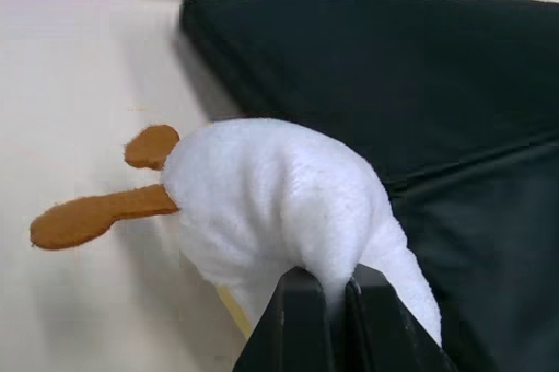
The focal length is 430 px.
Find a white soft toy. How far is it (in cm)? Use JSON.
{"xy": [274, 197], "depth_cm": 9.5}
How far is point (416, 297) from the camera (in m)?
0.10
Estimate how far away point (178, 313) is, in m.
0.16
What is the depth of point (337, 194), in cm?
9.1
